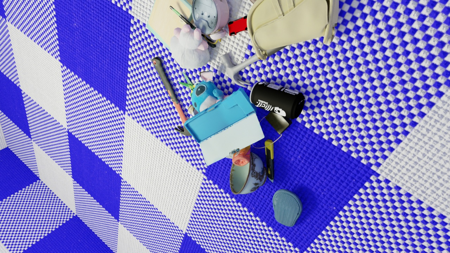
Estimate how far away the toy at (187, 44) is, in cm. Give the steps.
Edges: (187, 24), (187, 69)
True size ≈ 14.2 cm
Size in the image = 69 − 24 = 45 px
Focal length ≈ 320 px
Depth = focal length × true size / size in the image = 320 × 14.2 / 45 = 101.0 cm
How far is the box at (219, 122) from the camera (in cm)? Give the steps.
Edges: (196, 141), (255, 107)
True size ≈ 22.1 cm
Size in the image = √((255 − 196)² + (141 − 107)²) = 68 px
Depth = focal length × true size / size in the image = 320 × 22.1 / 68 = 104.0 cm
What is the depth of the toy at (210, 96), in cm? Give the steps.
Edges: (188, 111), (221, 90)
True size ≈ 13.3 cm
Size in the image = √((221 − 188)² + (111 − 90)²) = 39 px
Depth = focal length × true size / size in the image = 320 × 13.3 / 39 = 109.1 cm
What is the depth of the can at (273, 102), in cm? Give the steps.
Edges: (251, 90), (303, 108)
True size ≈ 16.2 cm
Size in the image = √((303 − 251)² + (108 − 90)²) = 55 px
Depth = focal length × true size / size in the image = 320 × 16.2 / 55 = 94.3 cm
